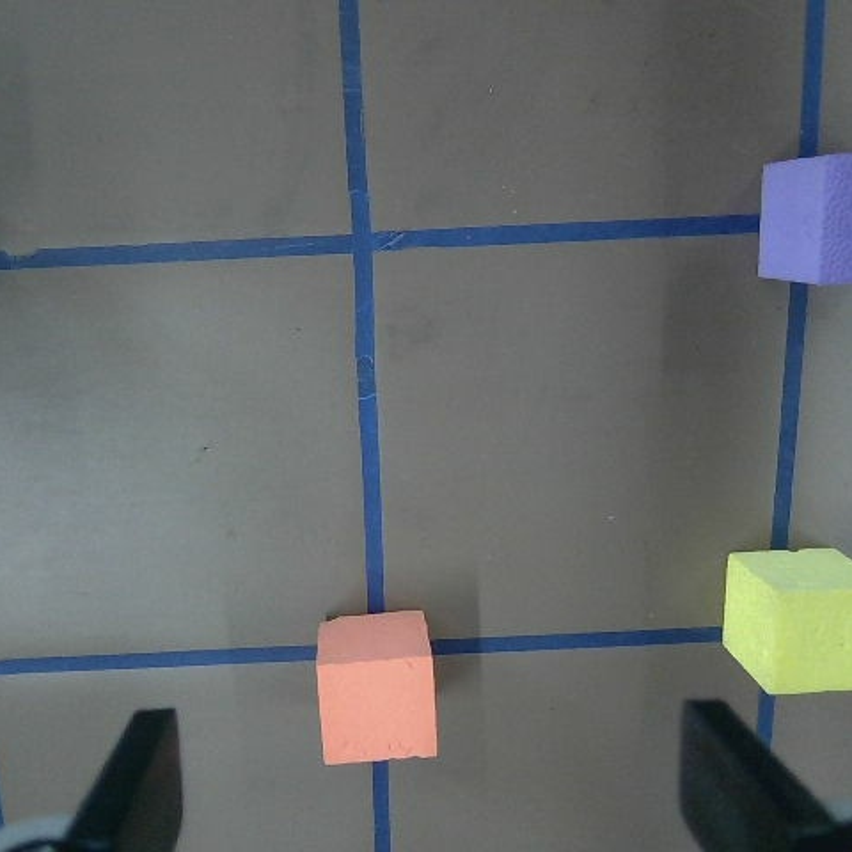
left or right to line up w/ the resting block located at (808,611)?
right
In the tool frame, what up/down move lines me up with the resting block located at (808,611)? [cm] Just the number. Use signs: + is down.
6.7
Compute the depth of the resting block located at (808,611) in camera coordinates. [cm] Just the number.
42.5
